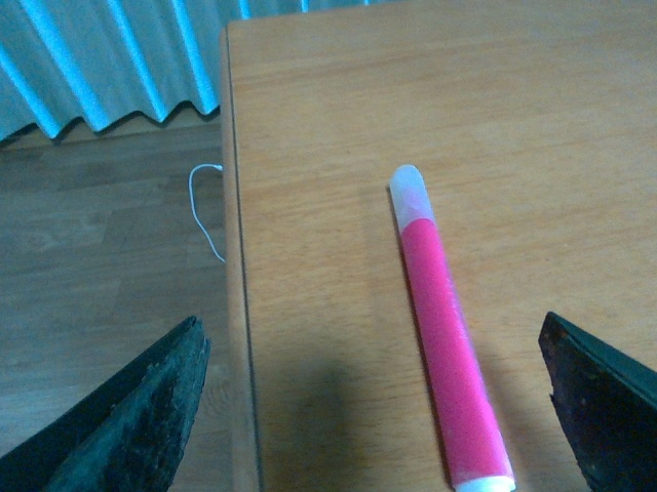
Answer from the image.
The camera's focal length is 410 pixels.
> To grab the pink marker located at (477,458), do I steer left or right? Tell me briefly.
Looks like right.
> How far from the camera would you say the pink marker located at (477,458) is? Tell me briefly.
I'd say 10.8 cm.
